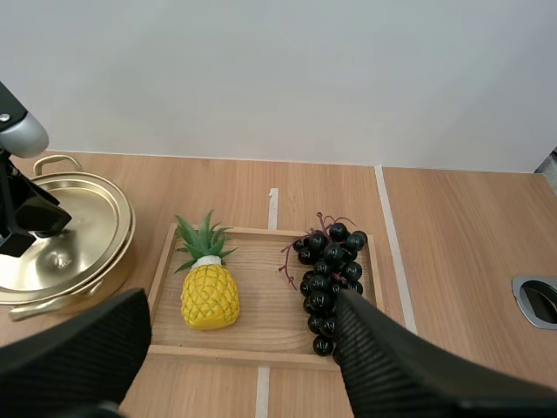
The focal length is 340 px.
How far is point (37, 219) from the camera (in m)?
0.318
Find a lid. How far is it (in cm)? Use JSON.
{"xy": [58, 263], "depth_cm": 33.8}
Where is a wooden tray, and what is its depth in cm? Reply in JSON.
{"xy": [270, 334], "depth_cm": 36.5}
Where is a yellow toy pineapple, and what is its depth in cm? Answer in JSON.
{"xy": [210, 291], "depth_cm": 33.1}
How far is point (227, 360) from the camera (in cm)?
33.7
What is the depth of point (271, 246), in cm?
43.3
